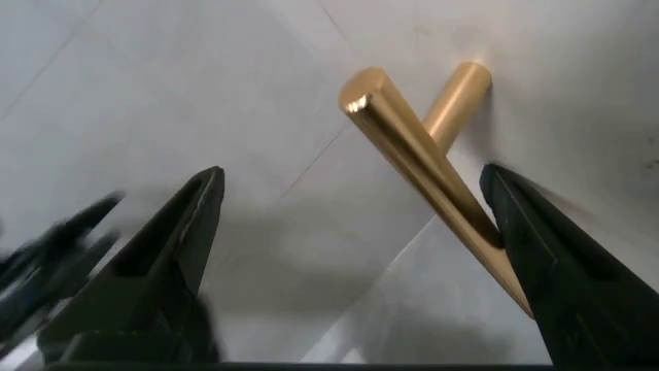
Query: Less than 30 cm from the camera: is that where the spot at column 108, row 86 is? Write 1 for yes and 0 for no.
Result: 0
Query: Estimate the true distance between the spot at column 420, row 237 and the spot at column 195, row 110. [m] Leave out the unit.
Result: 0.581
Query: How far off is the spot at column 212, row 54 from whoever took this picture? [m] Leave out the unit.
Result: 0.474
